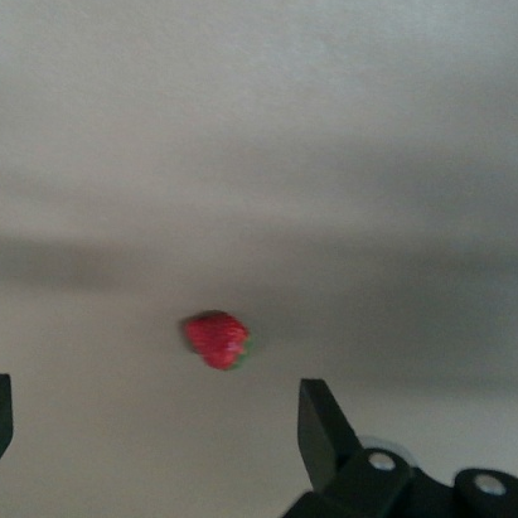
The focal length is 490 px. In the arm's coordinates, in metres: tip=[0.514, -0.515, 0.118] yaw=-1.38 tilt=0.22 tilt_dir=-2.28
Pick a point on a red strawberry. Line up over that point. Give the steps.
Red strawberry: at (217, 335)
Spot straight below the gripper: (138, 273)
Error right in the image ~ 0.042 m
Error up in the image ~ -0.034 m
Image right, in the arm's axes = (cos(yaw), sin(yaw)) = (cos(-1.38), sin(-1.38)) = (0.190, -0.982)
Image up, in the arm's axes = (-sin(yaw), cos(yaw)) = (0.982, 0.190)
Move = error right * image right + error up * image up = 0.042 * (0.190, -0.982) + (-0.034) * (0.982, 0.190) = (-0.025, -0.048) m
Target = tip + move = (0.514, -0.515) + (-0.025, -0.048) = (0.489, -0.563) m
Length of the move = sqrt((-0.025)**2 + (-0.048)**2) = 0.054 m
Lined up already (within 0.02 m)? 0.054 >= 0.02, so no
